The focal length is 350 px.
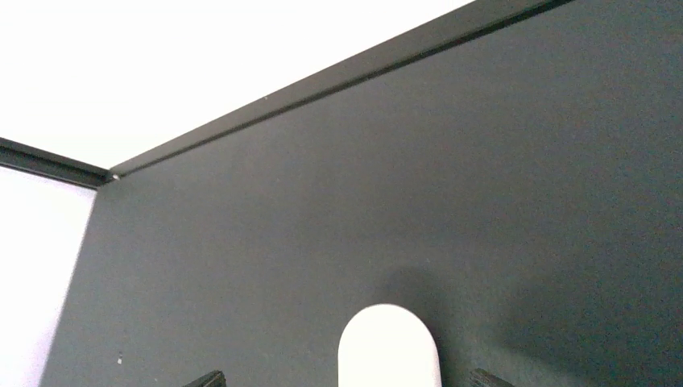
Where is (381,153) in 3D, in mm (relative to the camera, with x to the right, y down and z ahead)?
(23, -21, 180)

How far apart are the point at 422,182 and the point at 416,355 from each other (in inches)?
2.93

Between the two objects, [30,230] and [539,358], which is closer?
[539,358]

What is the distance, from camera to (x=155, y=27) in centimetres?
22.4

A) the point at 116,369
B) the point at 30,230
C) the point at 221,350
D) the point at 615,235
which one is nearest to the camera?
the point at 615,235

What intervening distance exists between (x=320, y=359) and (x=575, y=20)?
0.183 m

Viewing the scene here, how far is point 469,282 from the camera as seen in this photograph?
13.5cm

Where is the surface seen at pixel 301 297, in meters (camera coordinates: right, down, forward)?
(-0.019, 0.055, 0.185)

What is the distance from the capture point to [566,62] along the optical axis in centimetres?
13.6

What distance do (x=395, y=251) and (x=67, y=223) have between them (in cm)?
51.9

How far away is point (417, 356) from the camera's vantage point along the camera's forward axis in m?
0.118

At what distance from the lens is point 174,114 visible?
0.334m

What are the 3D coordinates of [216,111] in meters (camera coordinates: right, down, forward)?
(-0.114, -0.078, 0.327)

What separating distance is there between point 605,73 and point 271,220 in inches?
6.99

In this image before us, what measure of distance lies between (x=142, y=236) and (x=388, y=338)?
29.2 centimetres

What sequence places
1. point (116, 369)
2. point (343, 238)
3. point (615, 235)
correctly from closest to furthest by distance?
1. point (615, 235)
2. point (343, 238)
3. point (116, 369)

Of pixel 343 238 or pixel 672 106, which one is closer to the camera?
pixel 672 106

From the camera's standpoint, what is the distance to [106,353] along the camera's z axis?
12.18 inches

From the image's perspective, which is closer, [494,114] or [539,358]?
[539,358]

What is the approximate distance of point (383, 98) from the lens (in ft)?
0.622

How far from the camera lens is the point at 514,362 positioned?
11.8 cm

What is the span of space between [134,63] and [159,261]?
0.160 meters

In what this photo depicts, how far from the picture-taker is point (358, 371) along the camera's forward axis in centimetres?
12.7
